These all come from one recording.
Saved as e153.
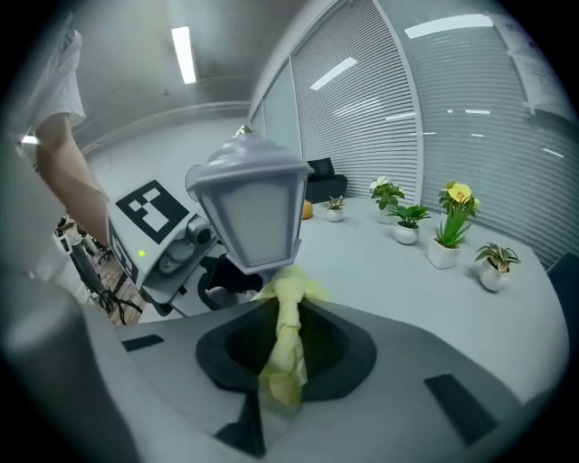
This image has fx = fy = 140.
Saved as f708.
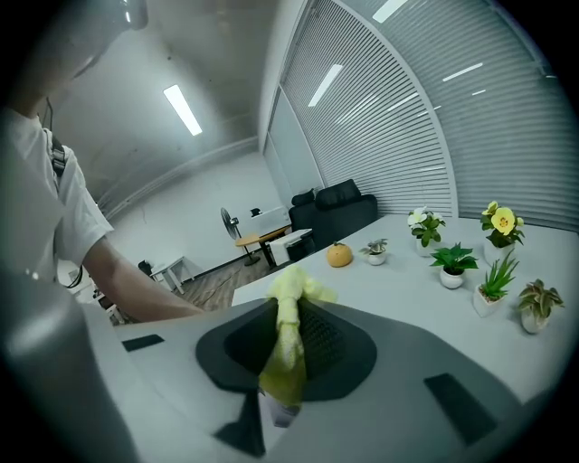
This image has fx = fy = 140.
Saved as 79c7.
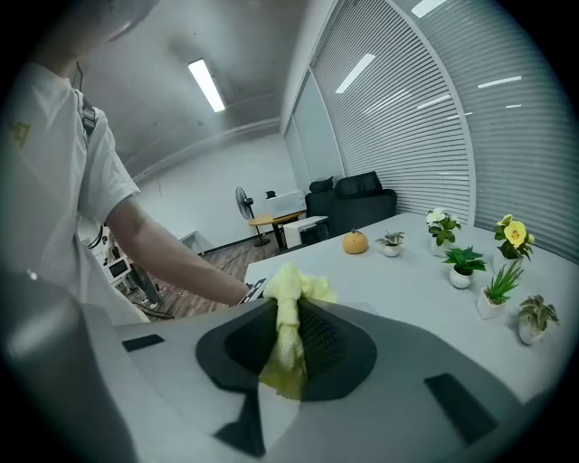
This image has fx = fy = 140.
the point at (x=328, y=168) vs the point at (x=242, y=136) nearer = the point at (x=328, y=168)
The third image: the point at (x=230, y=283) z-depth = 22.0 cm
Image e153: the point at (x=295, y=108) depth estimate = 123.4 cm
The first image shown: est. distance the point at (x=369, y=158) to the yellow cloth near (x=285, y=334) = 99.0 cm
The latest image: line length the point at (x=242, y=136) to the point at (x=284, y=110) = 133.0 cm
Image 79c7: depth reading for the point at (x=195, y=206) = 330.1 cm
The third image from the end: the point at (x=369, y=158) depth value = 73.5 cm
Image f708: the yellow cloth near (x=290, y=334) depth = 8.8 cm
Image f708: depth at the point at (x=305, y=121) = 118.1 cm
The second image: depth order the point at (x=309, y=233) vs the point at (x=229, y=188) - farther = the point at (x=229, y=188)
